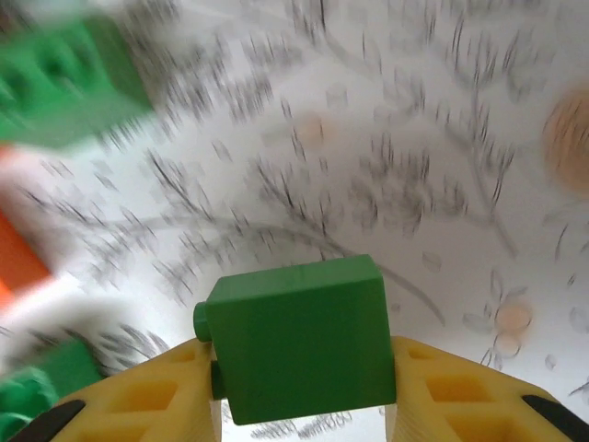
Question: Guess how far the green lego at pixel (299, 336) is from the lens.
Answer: It's about 7.7 cm away.

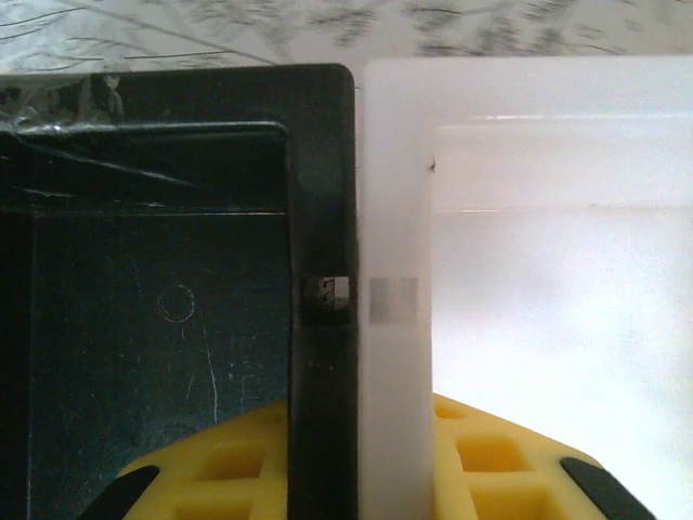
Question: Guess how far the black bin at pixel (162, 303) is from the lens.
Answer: It's about 13.4 cm away.

